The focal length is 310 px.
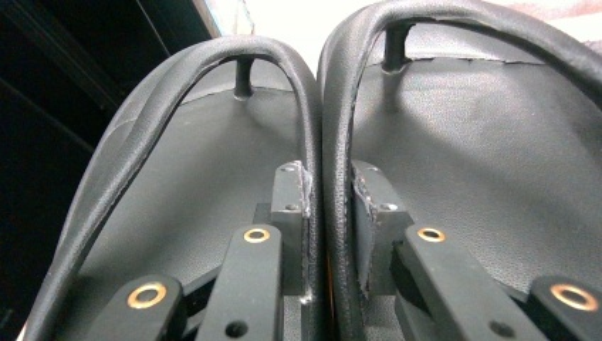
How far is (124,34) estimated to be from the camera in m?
1.332

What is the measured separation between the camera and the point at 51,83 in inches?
50.77

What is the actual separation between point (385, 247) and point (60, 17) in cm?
171.9

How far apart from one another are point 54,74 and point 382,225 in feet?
5.507

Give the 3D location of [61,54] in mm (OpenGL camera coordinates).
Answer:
(-1017, 492, -1306)

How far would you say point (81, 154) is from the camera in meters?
1.332

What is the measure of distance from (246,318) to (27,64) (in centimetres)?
162.3

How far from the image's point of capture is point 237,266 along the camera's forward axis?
0.063 metres

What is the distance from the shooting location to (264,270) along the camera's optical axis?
0.062 m

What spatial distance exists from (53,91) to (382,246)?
164.5 cm

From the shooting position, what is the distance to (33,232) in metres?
1.077

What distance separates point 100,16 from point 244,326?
63.59 inches

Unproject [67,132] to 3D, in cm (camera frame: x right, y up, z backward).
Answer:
(-97.6, 15.6, -128.3)

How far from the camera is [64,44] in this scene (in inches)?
51.51

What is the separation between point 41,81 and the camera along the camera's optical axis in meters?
1.246

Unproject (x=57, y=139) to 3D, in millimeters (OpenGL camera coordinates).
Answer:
(-986, 123, -1243)

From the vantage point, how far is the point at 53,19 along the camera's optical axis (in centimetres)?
127.7
